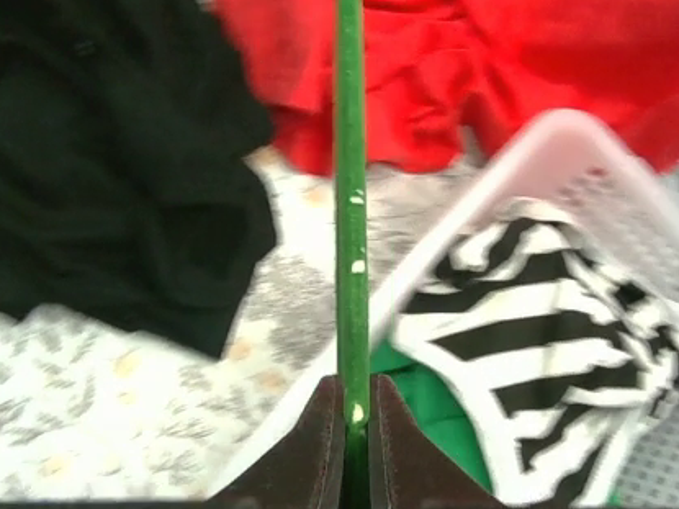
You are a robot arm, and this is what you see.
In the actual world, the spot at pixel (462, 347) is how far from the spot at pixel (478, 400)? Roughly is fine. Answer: Roughly 3 cm.
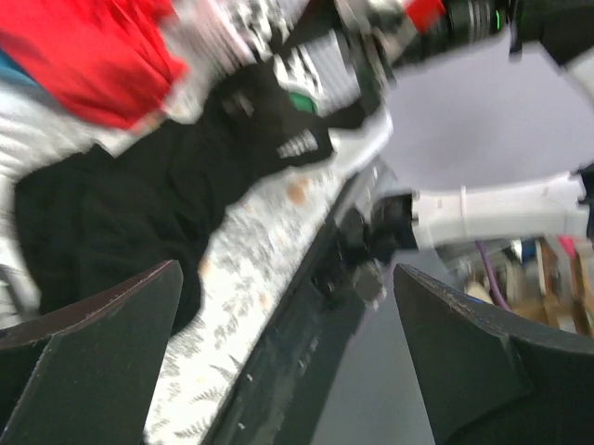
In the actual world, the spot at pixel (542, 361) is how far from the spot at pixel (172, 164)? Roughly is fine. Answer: Roughly 40 cm.
